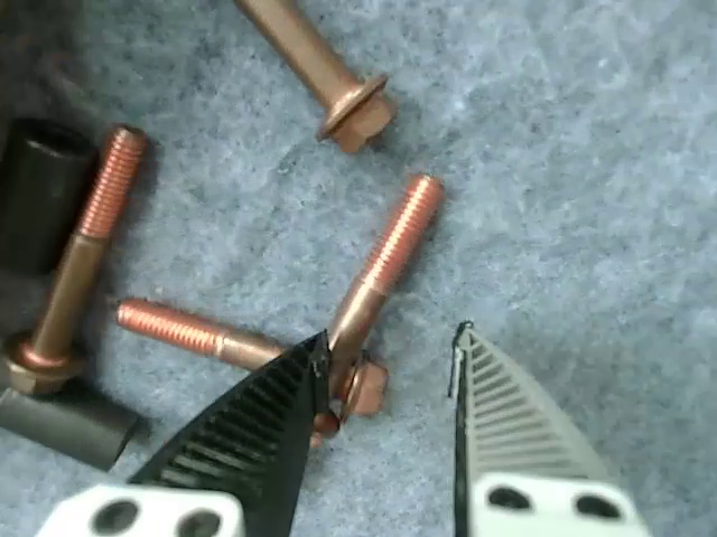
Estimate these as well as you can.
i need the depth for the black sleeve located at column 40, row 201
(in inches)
4.6

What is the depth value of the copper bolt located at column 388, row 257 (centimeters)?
12.3

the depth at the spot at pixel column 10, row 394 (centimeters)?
13.9

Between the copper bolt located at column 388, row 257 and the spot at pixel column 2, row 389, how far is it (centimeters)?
12.7

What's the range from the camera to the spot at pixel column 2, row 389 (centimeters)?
15.5

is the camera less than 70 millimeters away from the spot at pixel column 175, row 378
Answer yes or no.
No.

